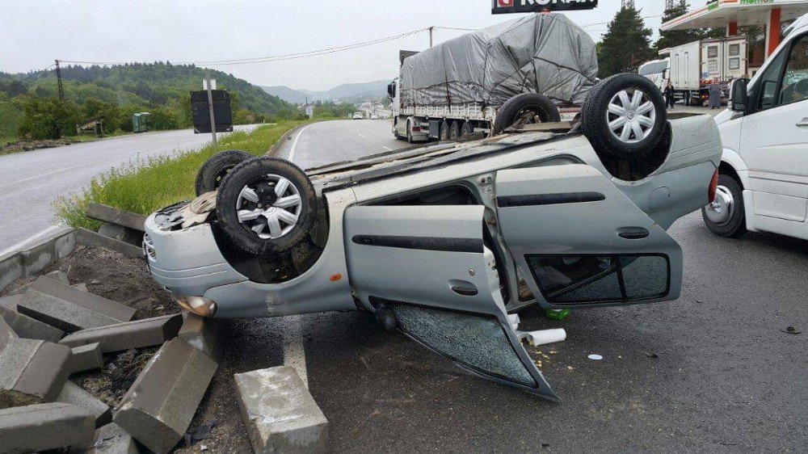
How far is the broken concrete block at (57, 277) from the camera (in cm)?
492.6
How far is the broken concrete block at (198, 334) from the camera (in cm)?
374.8
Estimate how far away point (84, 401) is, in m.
3.113
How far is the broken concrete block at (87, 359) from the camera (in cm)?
362.5
